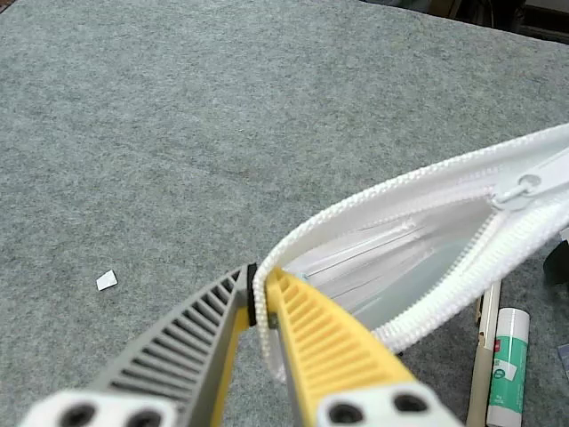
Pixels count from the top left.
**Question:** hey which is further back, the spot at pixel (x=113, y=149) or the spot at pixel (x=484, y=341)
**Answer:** The spot at pixel (x=113, y=149).

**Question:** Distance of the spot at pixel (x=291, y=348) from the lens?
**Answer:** Maybe 0.099m.

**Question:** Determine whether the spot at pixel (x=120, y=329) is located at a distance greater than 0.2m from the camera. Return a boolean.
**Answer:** True

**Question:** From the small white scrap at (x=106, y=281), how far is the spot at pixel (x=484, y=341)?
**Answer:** 0.287m

